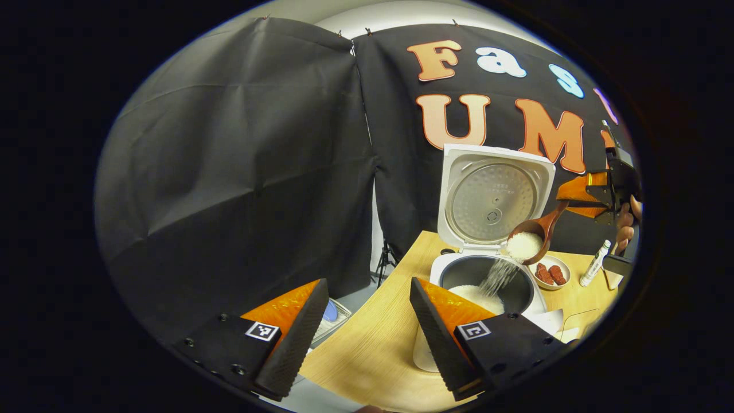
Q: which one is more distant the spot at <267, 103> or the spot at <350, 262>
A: The spot at <350, 262>.
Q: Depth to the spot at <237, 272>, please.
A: 43 centimetres.
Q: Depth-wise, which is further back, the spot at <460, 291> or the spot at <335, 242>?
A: The spot at <335, 242>.
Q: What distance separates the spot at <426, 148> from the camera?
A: 84 centimetres.
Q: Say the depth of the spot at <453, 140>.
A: 72 centimetres.
